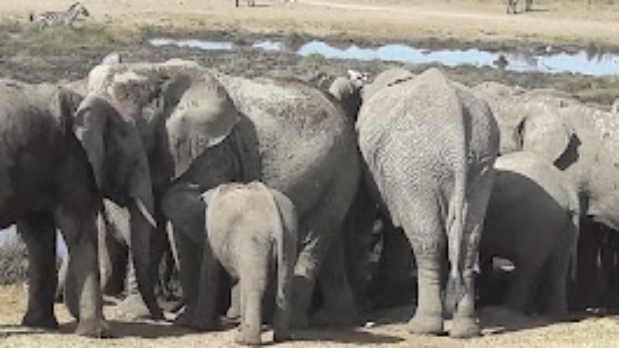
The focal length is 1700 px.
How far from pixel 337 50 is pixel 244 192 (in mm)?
29842

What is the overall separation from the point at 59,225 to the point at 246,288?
1.78m

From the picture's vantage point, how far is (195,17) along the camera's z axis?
47958 mm

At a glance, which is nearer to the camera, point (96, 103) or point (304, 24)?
point (96, 103)

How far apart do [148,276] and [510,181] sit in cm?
322

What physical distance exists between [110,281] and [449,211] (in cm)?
348

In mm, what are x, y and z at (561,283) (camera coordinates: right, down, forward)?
(2218, 965, 14952)

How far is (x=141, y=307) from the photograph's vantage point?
14.5 m

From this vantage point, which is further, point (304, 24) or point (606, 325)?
point (304, 24)

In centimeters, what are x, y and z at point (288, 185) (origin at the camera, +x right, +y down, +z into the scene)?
(-18, 10, 1461)

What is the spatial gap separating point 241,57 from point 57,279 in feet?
76.9

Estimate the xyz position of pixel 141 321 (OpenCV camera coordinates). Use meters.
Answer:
(-1.43, 1.25, 14.39)

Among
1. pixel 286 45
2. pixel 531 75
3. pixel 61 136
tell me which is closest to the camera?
pixel 61 136

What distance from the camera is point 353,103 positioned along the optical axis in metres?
15.9

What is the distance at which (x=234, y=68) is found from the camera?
34.6 meters

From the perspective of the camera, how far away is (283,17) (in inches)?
1928

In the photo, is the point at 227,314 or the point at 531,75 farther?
the point at 531,75

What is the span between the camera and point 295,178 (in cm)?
1464

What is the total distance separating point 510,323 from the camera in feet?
47.2

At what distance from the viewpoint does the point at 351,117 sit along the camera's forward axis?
51.9 ft

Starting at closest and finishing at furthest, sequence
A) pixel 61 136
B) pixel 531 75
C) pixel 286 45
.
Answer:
pixel 61 136 < pixel 531 75 < pixel 286 45

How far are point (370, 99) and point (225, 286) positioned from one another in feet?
7.30

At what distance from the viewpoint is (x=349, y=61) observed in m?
38.5
